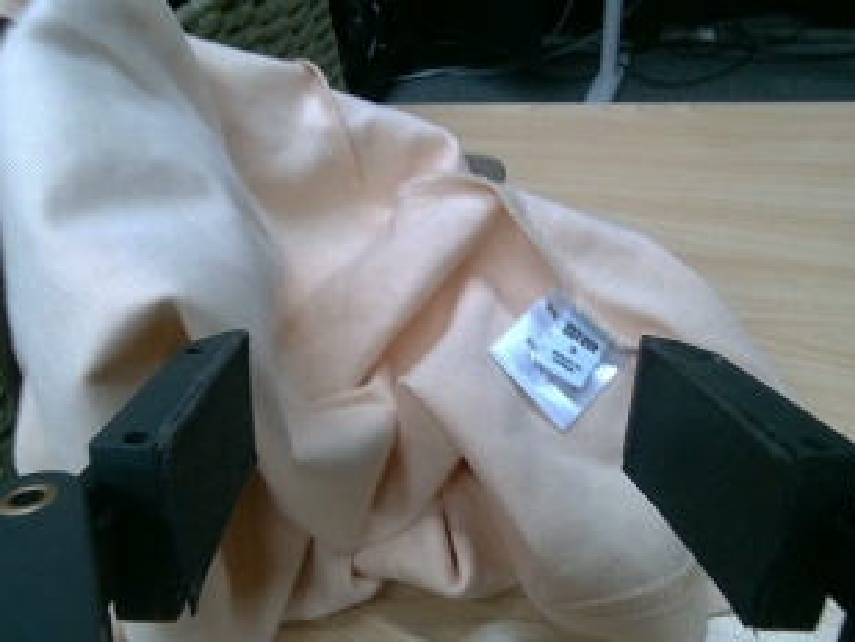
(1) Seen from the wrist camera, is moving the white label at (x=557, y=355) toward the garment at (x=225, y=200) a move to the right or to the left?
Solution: left
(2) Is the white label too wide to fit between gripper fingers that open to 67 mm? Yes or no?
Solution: no
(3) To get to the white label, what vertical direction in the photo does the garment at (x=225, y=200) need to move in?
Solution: down
